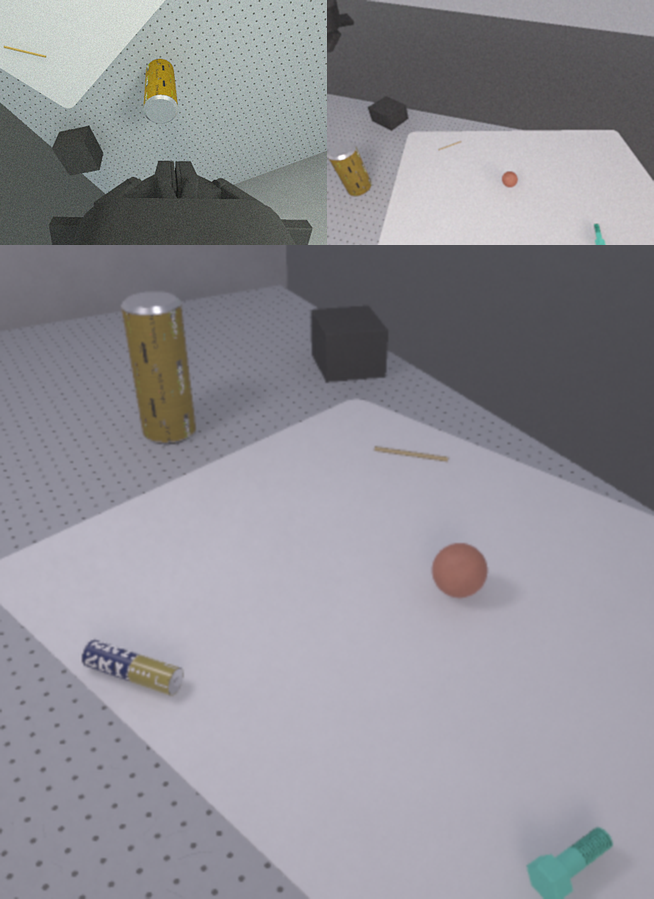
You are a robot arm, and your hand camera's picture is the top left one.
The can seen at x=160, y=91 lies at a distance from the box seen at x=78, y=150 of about 0.256 m.
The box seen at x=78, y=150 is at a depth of 0.562 m.
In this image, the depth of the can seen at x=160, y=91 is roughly 0.404 m.
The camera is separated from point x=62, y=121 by 0.585 m.
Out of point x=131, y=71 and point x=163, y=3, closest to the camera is point x=163, y=3.
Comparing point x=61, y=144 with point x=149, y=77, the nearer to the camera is point x=149, y=77.
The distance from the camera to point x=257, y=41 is 0.486 m.
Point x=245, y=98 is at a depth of 0.559 m.
